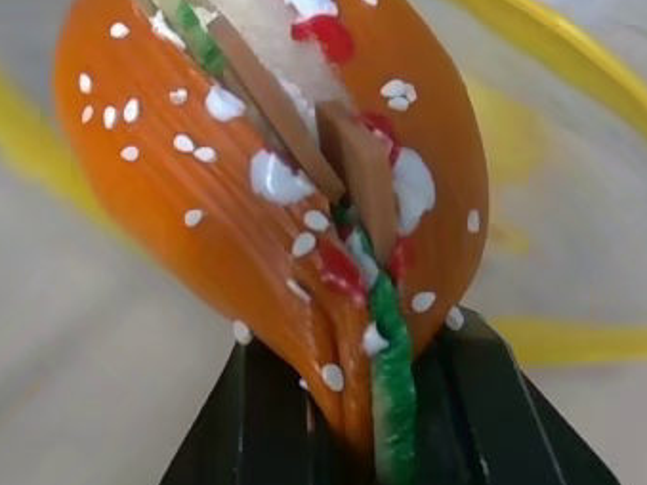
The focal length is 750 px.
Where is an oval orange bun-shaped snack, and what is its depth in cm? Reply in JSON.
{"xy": [189, 163], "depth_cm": 7.2}
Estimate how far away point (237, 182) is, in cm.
6.9
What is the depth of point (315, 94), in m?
0.073
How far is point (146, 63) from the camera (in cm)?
7.7
